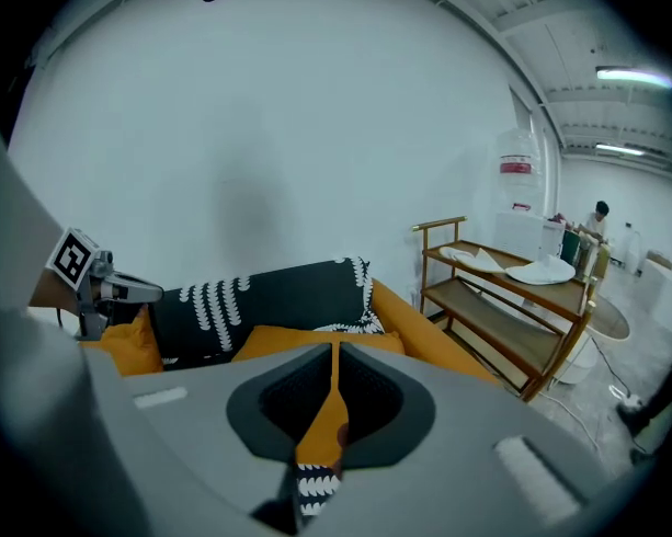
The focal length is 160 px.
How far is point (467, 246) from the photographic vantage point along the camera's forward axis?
0.683 m

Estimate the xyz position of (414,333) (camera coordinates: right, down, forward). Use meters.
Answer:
(0.226, 0.189, 0.433)

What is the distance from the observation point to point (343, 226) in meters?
0.664

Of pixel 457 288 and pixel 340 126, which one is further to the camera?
pixel 457 288

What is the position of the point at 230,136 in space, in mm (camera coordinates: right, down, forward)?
(-371, -462, 426)

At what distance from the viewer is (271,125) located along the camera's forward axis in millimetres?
454

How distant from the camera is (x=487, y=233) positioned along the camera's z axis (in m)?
0.982

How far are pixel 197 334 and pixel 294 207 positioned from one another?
634 millimetres

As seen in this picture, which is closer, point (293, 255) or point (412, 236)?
point (293, 255)

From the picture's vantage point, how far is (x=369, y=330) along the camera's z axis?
0.584 metres

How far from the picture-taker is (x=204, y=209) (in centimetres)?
48.5

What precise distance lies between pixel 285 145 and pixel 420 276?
919 mm

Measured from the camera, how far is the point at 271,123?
45.1cm

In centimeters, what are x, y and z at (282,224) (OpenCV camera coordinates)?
(-20.2, -16.6, 59.1)

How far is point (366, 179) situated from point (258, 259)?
1.778 ft

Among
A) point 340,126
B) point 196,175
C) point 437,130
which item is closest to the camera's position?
point 196,175

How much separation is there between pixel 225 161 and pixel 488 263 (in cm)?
96.8

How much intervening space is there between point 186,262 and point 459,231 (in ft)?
4.610

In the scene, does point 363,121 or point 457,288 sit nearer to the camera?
point 363,121

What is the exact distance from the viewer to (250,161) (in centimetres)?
48.2

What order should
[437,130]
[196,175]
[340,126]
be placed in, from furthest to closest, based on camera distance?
1. [437,130]
2. [340,126]
3. [196,175]

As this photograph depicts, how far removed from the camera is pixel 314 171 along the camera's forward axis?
55.8 centimetres

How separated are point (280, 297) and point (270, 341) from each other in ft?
0.561
